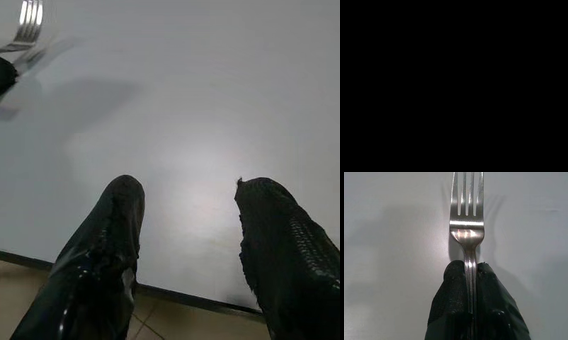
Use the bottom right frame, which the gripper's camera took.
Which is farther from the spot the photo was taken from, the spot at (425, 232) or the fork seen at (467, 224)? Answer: My answer is the spot at (425, 232).
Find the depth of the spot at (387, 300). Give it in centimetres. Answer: The camera is 10.4 cm from the spot at (387, 300).
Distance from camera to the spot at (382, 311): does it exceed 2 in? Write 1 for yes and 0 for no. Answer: 1
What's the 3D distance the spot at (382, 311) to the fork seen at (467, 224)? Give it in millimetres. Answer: Estimated: 86 mm.
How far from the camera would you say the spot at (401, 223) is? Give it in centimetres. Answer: It's 12.6 cm away.
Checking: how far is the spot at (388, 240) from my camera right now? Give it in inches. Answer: About 4.7 in.
